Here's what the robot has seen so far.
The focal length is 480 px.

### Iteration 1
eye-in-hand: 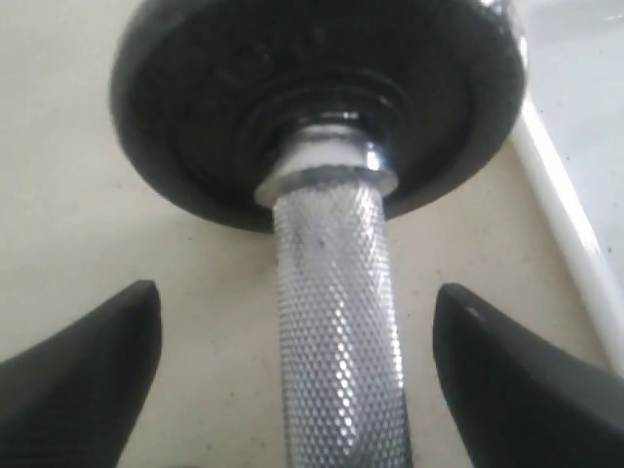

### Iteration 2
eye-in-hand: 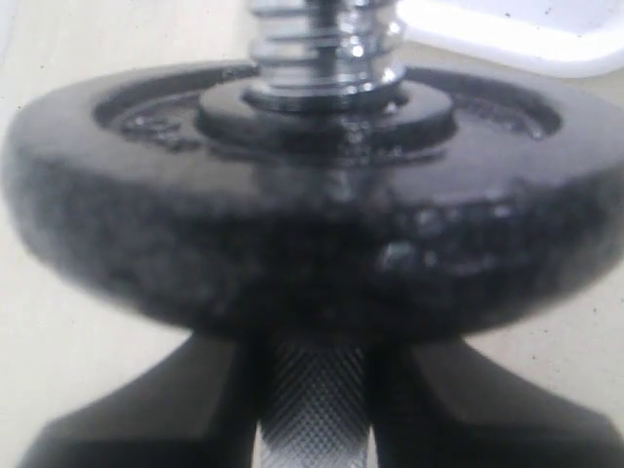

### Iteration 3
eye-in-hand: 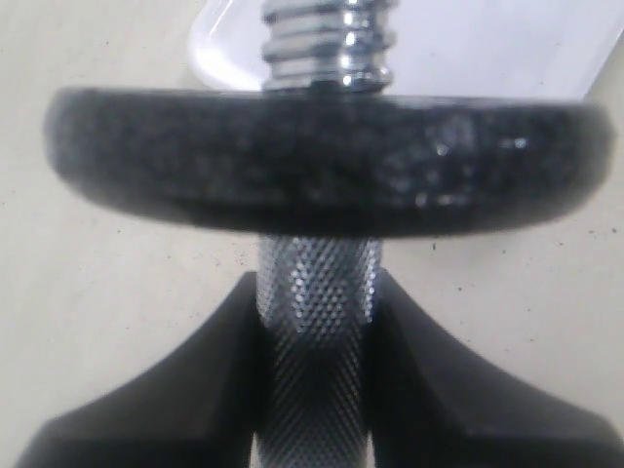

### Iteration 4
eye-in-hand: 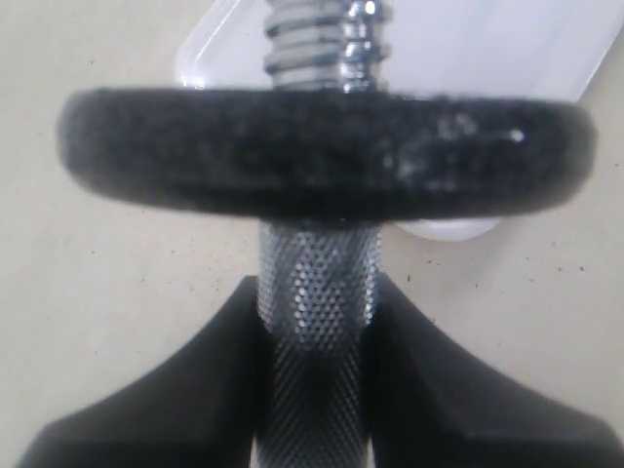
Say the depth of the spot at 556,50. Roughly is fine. 234 millimeters
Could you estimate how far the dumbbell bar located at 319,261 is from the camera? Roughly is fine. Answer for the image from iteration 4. 94 millimeters
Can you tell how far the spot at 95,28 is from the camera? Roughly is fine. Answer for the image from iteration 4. 345 millimeters
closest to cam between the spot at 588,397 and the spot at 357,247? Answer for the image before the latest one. the spot at 357,247
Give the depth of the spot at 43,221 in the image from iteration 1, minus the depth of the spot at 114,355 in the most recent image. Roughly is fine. -97 millimeters
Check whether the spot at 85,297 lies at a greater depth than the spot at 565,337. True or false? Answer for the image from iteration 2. true
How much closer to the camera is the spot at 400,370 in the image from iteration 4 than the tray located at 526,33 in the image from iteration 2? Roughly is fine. 103 millimeters
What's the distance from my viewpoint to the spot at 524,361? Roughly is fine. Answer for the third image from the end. 175 millimeters
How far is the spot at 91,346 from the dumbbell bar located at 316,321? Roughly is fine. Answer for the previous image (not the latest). 198 millimeters
